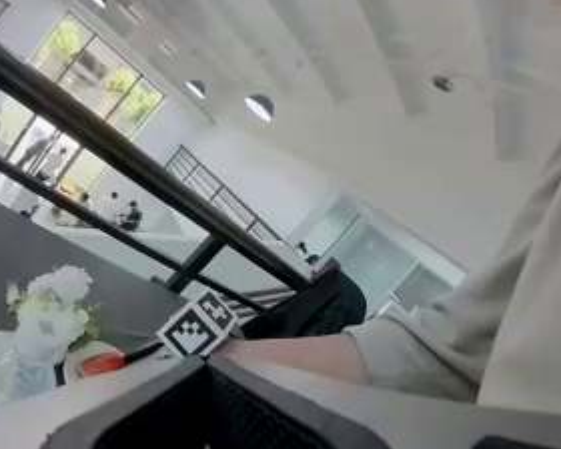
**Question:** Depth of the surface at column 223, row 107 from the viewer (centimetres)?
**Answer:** ~669.3 centimetres

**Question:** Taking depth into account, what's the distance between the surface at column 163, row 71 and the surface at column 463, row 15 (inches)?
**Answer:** ~221.0 inches

